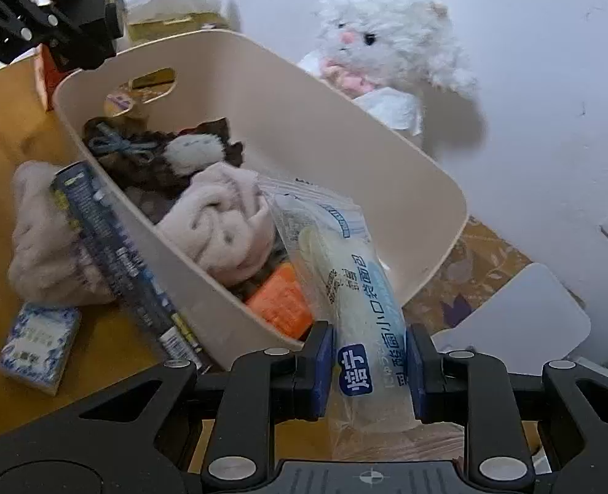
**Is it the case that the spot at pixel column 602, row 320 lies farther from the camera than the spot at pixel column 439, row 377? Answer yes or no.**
Yes

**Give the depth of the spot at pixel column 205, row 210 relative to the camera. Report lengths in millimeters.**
It's roughly 256 millimetres from the lens.

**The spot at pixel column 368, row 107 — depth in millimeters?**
Roughly 371 millimetres from the viewpoint.

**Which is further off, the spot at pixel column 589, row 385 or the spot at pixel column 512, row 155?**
The farther one is the spot at pixel column 512, row 155.

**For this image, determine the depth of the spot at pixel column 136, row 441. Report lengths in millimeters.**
Its depth is about 64 millimetres.

